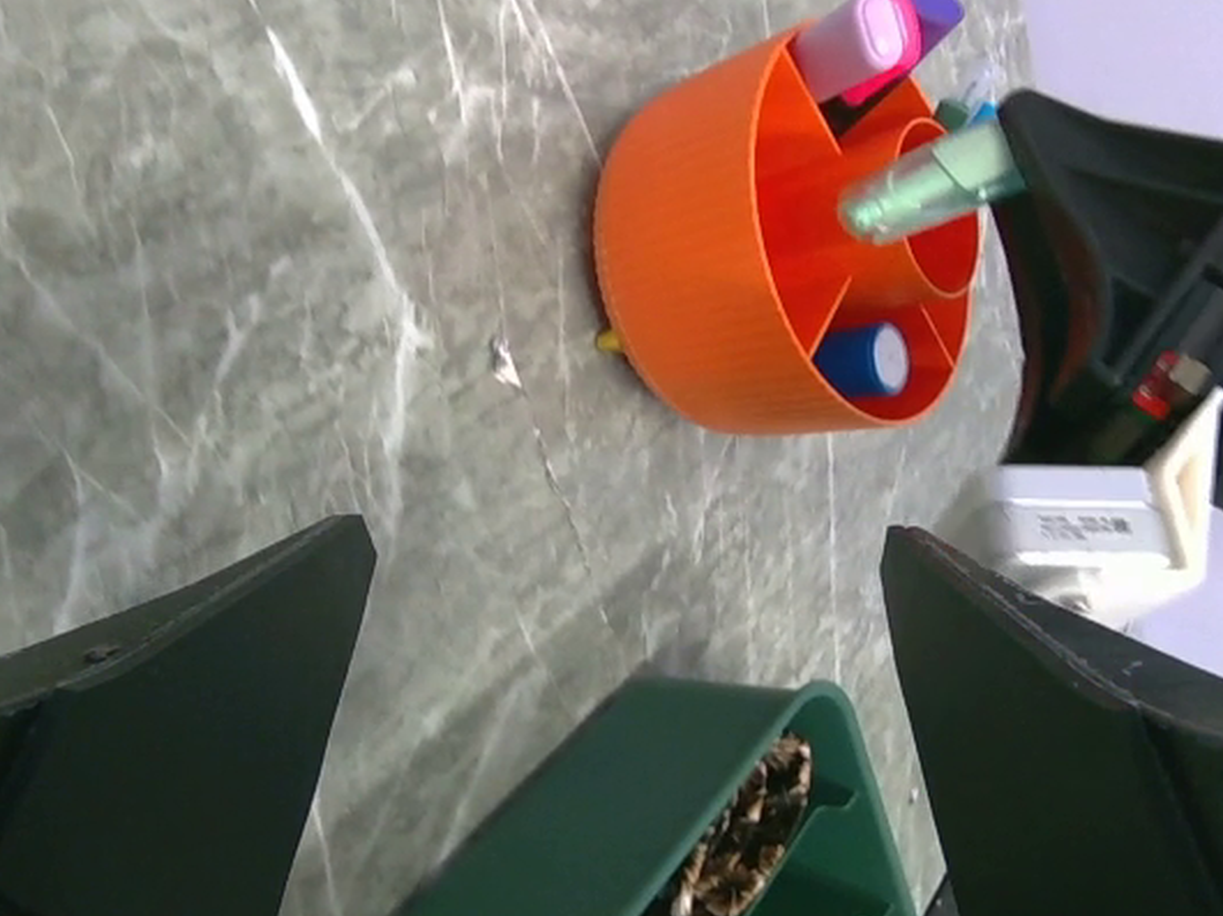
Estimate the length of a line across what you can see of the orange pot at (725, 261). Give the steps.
True size ~ 13.7 cm
Opposite edges: (788, 33), (788, 432)
Apparent size = 432 - 33 = 399 px
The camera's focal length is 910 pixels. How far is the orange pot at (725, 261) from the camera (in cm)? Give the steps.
Depth = focal length * true size / apparent size = 910 * 13.7 / 399 = 31.2 cm
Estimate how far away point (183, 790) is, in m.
0.092
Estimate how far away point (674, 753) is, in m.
0.303
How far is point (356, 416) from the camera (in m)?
0.279
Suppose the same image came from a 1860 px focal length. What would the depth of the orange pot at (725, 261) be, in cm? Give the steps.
Depth = focal length * true size / apparent size = 1860 * 13.7 / 399 = 63.9 cm
